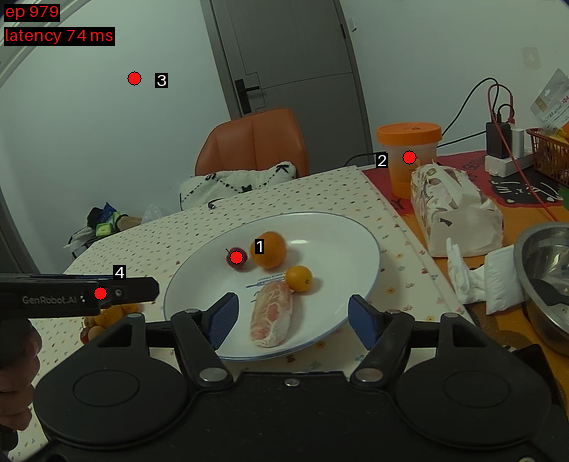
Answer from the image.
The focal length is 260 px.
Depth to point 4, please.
Seen from the camera, point 4 lies at a depth of 12.9 cm.

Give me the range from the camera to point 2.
Along the camera's viewing axis, point 2 is 34.0 cm out.

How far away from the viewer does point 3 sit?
The picture puts point 3 at a depth of 134.9 cm.

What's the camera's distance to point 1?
The depth of point 1 is 29.1 cm.

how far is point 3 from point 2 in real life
The actual distance between point 2 and point 3 is close to 187.9 cm.

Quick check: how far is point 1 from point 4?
Measured in 3D, the distance from point 1 to point 4 is 17.2 cm.

